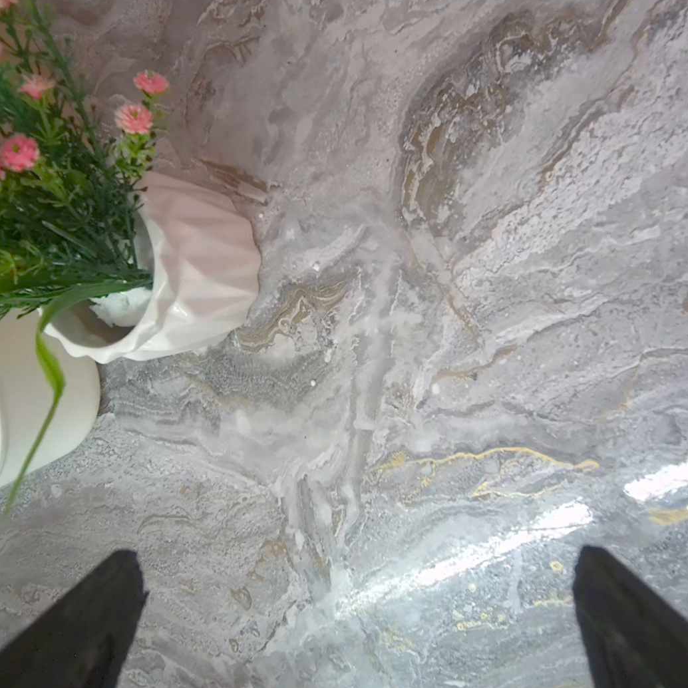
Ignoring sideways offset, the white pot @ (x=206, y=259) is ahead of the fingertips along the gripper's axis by 14 cm.
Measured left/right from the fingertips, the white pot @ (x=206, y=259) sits 7 cm to the left.
